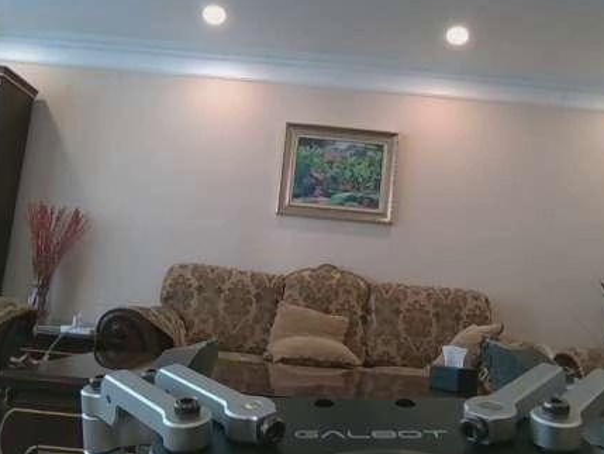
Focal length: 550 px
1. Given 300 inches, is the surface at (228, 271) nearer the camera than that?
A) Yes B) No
A)
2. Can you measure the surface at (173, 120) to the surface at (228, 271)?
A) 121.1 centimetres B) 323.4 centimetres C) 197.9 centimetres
A)
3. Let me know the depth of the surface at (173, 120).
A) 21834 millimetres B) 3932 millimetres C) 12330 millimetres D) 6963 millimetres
B)
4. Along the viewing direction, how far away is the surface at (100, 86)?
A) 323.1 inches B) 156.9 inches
B)
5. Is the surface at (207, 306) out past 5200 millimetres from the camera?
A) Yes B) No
B)
